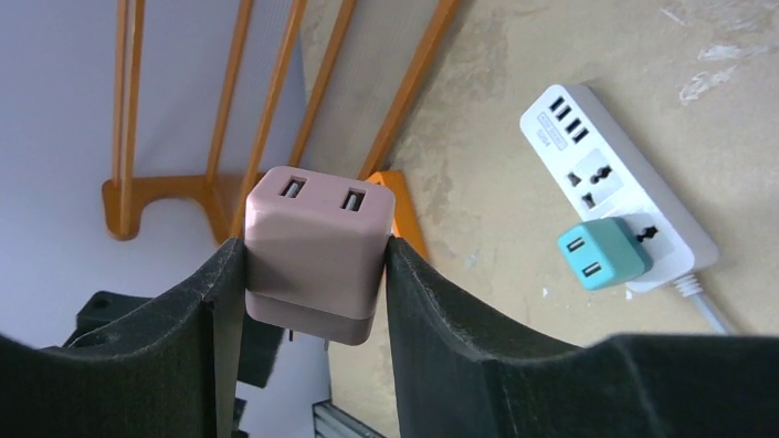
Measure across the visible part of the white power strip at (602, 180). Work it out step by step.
Actual size: about 15.7 cm
Edges: (537, 100), (681, 277)
Size in the image = sqrt((681 - 537)^2 + (277 - 100)^2) = 228 px
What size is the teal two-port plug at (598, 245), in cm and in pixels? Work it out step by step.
Actual size: about 4.2 cm
Edges: (583, 222), (623, 282)
Size in the image = sqrt((623 - 583)^2 + (282 - 222)^2) = 72 px
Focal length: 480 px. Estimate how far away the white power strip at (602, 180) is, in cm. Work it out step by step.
Distance from the camera = focal length * actual size / size in the image = 480 * 15.7 / 228 = 33.1 cm
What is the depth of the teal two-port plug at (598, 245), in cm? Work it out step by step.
Distance from the camera = focal length * actual size / size in the image = 480 * 4.2 / 72 = 28.0 cm
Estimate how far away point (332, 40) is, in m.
0.660
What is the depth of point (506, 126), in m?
0.439
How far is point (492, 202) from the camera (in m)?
0.459
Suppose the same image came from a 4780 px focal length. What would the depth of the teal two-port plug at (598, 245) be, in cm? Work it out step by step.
Distance from the camera = focal length * actual size / size in the image = 4780 * 4.2 / 72 = 278.8 cm
